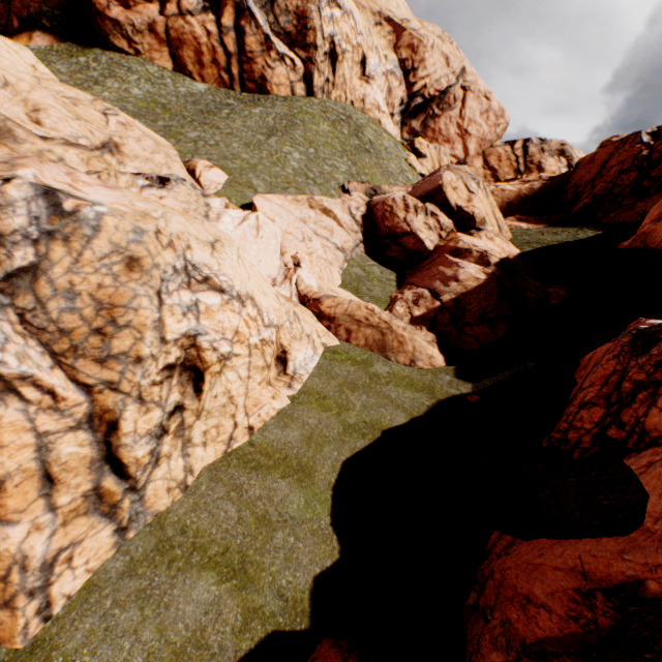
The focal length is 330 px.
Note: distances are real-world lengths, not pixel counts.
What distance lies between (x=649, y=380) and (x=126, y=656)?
13560 mm

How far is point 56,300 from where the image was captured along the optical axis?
751cm

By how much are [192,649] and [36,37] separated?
5405cm

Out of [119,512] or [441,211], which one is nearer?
[119,512]

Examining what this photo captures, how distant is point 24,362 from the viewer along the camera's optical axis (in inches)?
270

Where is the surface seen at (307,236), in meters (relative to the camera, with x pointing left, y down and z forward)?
(1.52, -6.19, 21.66)

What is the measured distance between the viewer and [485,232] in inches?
1024

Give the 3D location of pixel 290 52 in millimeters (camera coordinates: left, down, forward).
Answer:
(4775, -32582, 38688)

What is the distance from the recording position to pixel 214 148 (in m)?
26.6

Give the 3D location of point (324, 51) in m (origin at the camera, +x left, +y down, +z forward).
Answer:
(0.82, -34.13, 40.38)

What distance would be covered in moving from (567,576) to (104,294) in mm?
11814

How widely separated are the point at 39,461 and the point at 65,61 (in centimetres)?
4268

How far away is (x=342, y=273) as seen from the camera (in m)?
21.6

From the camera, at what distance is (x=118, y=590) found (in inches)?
302

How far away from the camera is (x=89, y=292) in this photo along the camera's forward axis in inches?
301

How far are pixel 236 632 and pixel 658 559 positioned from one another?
28.4 feet

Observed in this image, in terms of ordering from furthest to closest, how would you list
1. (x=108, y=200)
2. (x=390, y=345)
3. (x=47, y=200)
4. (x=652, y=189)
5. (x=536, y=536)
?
(x=652, y=189) → (x=390, y=345) → (x=108, y=200) → (x=536, y=536) → (x=47, y=200)

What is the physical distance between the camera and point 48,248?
755 cm

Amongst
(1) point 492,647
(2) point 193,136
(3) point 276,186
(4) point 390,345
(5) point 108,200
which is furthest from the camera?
(2) point 193,136

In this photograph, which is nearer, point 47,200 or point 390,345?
point 47,200

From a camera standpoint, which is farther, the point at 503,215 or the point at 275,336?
the point at 503,215

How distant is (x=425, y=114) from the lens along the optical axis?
60.0 metres

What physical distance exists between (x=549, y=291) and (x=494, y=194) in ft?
83.5
